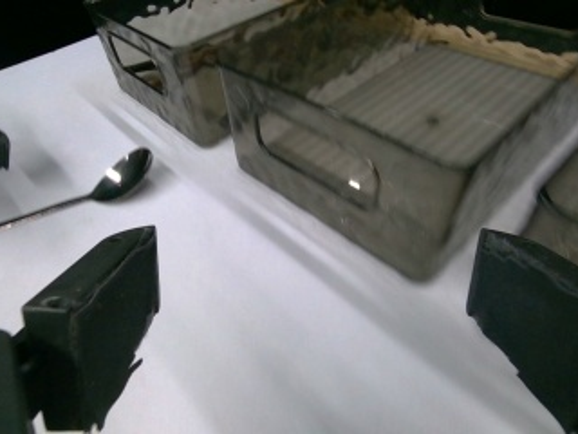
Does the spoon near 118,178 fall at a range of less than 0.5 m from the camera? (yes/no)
Yes

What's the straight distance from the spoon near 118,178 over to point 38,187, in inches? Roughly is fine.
3 in

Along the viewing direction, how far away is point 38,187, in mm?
276 mm

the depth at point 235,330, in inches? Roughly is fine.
7 in

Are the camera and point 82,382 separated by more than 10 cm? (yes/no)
No

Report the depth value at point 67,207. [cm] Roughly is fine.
26 cm

